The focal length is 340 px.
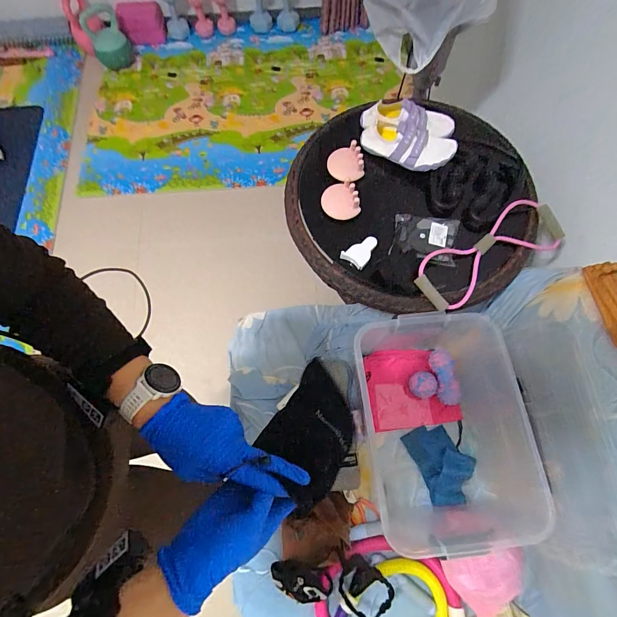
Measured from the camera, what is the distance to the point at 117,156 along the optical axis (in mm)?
1540

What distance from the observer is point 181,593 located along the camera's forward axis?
0.309m

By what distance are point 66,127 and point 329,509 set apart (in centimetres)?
192.1

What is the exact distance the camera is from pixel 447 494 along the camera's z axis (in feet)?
2.694

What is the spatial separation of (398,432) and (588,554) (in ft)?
1.353

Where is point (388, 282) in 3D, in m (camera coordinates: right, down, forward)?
(0.183, -0.059, 0.776)

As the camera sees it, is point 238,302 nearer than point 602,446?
No

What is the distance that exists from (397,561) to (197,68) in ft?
6.832

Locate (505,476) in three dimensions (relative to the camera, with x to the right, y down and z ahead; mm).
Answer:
(461, 392, 793)

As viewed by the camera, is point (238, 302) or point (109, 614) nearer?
point (109, 614)

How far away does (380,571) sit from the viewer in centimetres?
74.4

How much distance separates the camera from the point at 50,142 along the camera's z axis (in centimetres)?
152.1

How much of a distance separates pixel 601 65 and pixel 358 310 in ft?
3.714

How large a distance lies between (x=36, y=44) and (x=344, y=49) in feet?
4.852

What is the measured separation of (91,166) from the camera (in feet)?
4.957

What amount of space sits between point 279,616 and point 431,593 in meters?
0.346

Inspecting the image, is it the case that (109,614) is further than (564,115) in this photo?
No

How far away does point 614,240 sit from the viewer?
60.74 inches

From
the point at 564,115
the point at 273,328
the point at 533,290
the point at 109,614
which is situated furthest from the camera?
the point at 564,115

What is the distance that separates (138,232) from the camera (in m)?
1.556

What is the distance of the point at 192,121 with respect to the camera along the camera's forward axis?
1.591 meters

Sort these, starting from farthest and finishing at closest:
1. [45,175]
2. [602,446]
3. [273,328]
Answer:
[45,175] > [273,328] > [602,446]

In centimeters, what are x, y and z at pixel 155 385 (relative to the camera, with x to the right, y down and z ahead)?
(-16.7, 8.3, 36.8)
